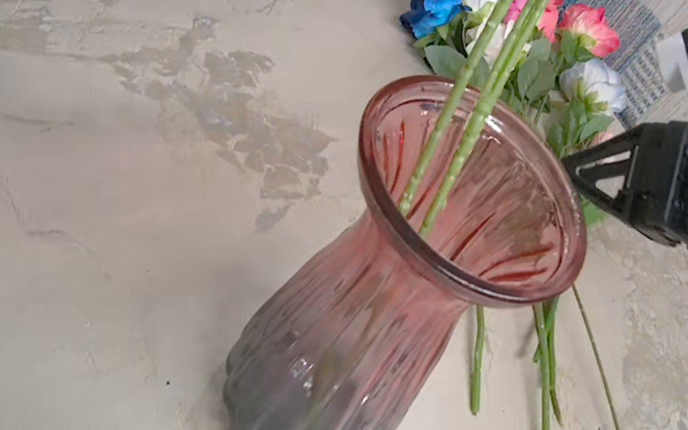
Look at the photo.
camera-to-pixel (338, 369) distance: 10.7 inches
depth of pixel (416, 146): 9.4 inches
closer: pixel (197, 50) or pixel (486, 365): pixel (486, 365)
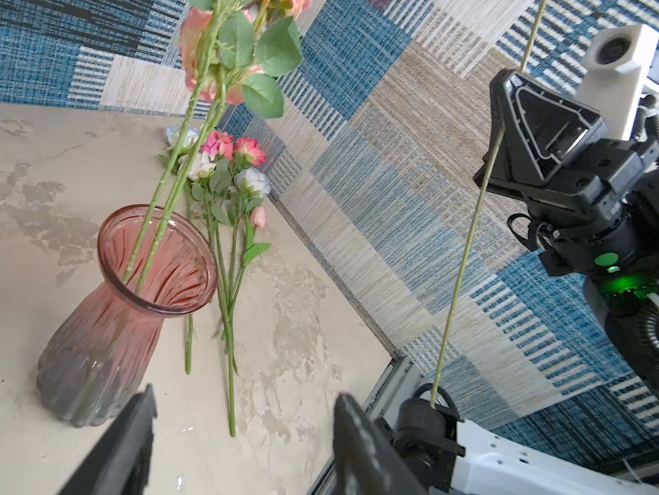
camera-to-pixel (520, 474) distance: 18.3 inches
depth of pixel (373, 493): 3.2 inches
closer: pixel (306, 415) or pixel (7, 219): pixel (7, 219)
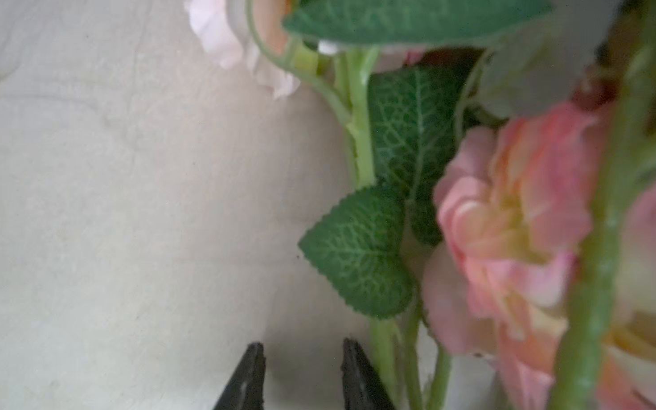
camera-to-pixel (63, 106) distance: 4.2 inches
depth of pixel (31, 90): 4.2 inches
